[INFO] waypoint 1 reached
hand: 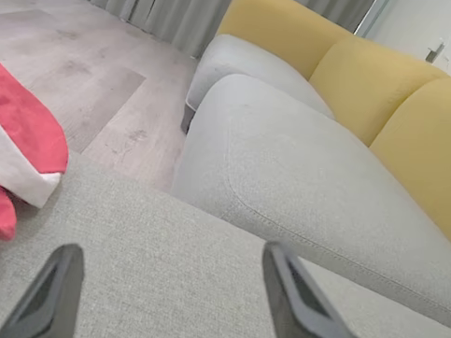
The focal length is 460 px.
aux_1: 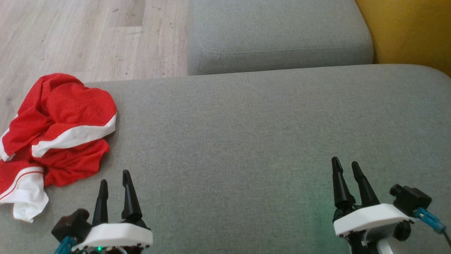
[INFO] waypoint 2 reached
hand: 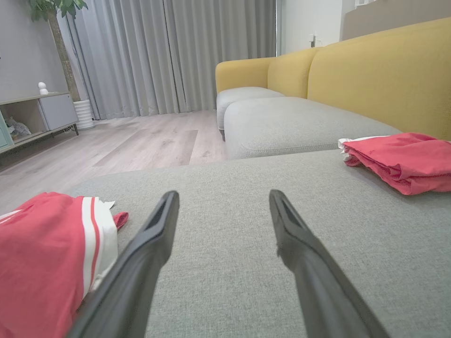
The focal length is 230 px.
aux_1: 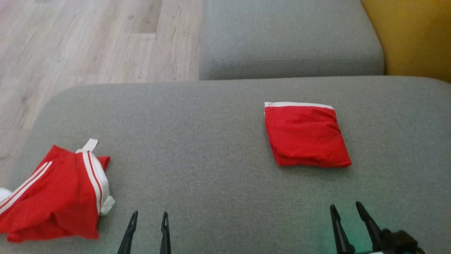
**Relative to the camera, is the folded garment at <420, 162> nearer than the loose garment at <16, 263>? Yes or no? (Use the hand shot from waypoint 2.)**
No.

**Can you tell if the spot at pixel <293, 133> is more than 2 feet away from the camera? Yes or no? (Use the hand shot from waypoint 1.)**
Yes.

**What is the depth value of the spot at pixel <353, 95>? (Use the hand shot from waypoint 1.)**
The depth is 6.8 feet.

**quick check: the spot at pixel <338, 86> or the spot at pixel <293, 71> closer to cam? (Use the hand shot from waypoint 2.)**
The spot at pixel <338, 86>, it seems.

